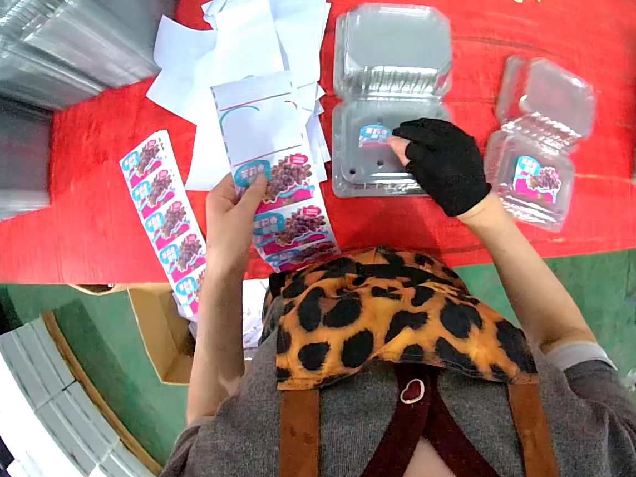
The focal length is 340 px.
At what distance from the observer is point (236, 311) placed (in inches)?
15.26

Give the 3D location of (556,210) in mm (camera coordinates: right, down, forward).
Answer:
(408, -50, 484)

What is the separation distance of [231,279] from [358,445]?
232mm

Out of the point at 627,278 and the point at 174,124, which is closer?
the point at 174,124

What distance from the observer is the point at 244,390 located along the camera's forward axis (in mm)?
236

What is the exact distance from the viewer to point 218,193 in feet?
1.213

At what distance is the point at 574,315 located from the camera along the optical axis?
1.061ft

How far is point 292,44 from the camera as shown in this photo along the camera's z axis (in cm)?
52.5

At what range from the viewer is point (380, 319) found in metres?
0.252

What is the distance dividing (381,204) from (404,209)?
1.56 inches

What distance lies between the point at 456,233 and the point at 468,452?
1.442 feet

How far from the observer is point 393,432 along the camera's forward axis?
0.174 m

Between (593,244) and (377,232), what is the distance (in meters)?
0.456

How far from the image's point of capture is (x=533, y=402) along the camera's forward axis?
17.8 cm

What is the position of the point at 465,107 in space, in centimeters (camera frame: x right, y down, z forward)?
(25.2, -23.8, 53.4)

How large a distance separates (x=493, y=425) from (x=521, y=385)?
0.044m

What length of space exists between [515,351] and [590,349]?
6.68 inches

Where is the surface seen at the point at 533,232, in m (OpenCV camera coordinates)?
(0.399, -0.011, 0.545)

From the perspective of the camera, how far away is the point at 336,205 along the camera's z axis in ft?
1.862
